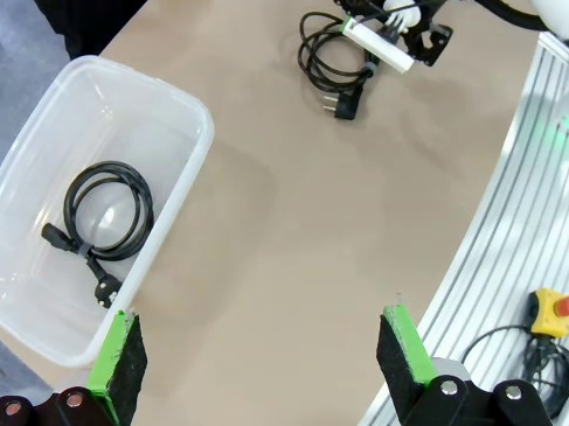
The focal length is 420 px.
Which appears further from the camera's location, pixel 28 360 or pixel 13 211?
pixel 28 360

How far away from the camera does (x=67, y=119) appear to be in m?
0.486

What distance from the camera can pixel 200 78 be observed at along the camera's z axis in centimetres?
58.1

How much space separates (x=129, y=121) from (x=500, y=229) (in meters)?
0.664

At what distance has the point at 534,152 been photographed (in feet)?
2.510

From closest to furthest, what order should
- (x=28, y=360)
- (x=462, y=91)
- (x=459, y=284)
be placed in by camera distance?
(x=28, y=360), (x=462, y=91), (x=459, y=284)

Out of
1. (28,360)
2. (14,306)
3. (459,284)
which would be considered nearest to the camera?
(14,306)

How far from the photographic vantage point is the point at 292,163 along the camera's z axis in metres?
0.566

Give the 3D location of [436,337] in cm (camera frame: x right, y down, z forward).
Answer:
(26.4, 21.5, 68.2)

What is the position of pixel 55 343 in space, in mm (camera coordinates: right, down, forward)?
(-252, 147, 408)

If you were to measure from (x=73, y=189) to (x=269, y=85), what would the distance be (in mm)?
306

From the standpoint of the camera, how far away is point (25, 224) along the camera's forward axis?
19.21 inches

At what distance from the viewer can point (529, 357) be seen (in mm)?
664

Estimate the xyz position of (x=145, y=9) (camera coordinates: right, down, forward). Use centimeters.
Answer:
(-21.8, -32.5, 59.9)

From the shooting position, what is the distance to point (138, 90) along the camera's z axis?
1.550 feet

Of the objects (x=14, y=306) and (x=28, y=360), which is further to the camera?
(x=28, y=360)

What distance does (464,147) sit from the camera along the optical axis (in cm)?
59.2

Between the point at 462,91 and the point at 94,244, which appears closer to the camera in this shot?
the point at 94,244

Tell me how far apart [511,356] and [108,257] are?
70.4 cm

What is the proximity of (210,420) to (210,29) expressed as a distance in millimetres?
556

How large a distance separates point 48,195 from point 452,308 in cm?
66.8

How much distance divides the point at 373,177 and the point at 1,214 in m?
0.486

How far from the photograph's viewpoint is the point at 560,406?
650 mm
